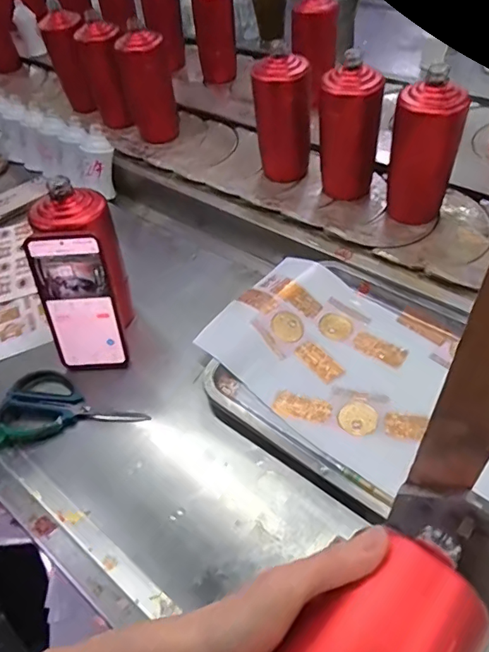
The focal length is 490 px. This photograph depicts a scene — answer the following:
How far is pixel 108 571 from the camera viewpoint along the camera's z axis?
414 millimetres

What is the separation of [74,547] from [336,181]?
1.955ft

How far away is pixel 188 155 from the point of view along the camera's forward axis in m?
0.92

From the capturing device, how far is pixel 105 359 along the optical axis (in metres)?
0.57

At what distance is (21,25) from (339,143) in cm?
114.2

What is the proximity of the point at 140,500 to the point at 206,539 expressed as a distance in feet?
0.24

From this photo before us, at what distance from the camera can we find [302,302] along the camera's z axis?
61.2 cm

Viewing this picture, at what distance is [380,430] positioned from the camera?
0.49m

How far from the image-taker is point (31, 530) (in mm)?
452

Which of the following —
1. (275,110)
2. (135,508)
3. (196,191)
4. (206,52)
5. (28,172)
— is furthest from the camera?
(206,52)

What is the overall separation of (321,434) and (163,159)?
63.0cm

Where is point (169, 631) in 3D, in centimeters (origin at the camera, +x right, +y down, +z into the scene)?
(-4.1, 16.6, 26.4)

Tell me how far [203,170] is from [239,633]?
0.76 metres

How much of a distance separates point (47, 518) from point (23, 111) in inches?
32.00

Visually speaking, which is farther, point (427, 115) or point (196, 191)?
point (196, 191)

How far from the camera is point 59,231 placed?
51.1 centimetres

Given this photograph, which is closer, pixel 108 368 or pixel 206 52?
pixel 108 368

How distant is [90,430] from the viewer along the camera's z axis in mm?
526

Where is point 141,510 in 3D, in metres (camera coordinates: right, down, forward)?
(-0.097, 0.173, 0.459)

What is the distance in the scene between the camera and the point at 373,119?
0.68 m

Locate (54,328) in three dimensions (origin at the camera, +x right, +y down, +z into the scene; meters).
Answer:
(-0.216, 0.003, 0.554)

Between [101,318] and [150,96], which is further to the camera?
[150,96]

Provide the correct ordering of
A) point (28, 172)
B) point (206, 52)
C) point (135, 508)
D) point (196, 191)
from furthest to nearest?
point (206, 52) → point (28, 172) → point (196, 191) → point (135, 508)
